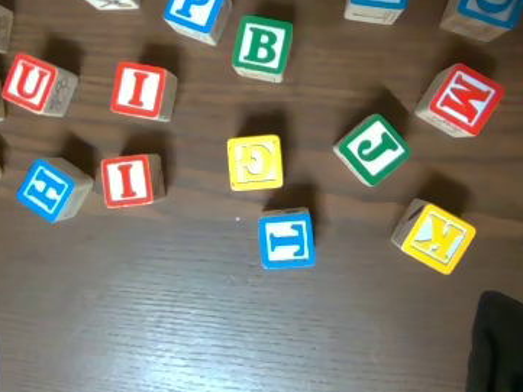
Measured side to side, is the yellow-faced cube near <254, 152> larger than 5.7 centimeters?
No
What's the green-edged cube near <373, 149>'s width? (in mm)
About 31 millimeters
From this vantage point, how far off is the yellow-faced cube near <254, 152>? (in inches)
About 10.6 inches
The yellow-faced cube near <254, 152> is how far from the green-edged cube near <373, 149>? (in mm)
About 66 millimeters
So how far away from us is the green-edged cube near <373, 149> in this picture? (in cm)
About 25.9 centimeters
